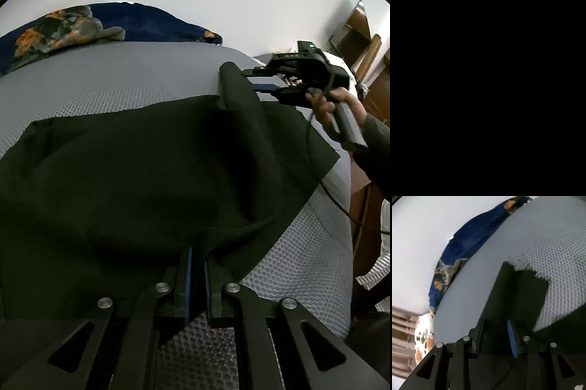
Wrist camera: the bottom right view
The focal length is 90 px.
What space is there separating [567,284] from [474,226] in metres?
0.353

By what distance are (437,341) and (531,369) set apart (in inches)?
26.72

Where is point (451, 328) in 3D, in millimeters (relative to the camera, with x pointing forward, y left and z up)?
(345, 162, -145)

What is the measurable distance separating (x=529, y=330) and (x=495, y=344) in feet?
0.199

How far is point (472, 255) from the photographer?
14.35 inches

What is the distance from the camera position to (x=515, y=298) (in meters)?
0.141

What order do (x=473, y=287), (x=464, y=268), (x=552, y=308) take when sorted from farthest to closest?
(x=464, y=268) > (x=473, y=287) > (x=552, y=308)

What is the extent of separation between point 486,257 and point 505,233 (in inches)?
3.81

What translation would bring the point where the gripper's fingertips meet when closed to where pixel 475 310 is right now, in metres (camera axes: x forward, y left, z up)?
(0.106, 0.044, -0.001)

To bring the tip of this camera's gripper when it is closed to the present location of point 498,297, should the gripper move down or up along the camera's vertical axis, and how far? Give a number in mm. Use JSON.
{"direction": "up", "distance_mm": 36}

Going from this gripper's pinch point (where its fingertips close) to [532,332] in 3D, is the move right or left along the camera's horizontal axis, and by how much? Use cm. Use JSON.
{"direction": "right", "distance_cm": 4.9}

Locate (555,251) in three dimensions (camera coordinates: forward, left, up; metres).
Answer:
(0.108, -0.106, 0.069)

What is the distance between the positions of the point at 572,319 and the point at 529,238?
17.1 cm

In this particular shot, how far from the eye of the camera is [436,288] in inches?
20.33

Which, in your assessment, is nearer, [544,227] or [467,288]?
[544,227]

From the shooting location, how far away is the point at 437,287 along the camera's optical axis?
0.507 m

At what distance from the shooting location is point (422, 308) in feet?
2.900

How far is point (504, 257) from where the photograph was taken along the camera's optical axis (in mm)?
204

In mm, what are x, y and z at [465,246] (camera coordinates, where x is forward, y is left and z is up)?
(326, 94, 185)

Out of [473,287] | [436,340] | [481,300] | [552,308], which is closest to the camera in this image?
[552,308]

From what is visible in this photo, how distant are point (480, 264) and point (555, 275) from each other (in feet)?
0.729

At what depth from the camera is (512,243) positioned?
195 millimetres

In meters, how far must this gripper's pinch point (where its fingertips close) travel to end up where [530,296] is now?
0.064

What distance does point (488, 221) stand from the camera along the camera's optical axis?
0.263 m

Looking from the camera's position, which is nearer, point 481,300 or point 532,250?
point 532,250

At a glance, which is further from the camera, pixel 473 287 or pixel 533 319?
pixel 473 287

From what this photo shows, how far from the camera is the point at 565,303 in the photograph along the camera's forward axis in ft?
0.279
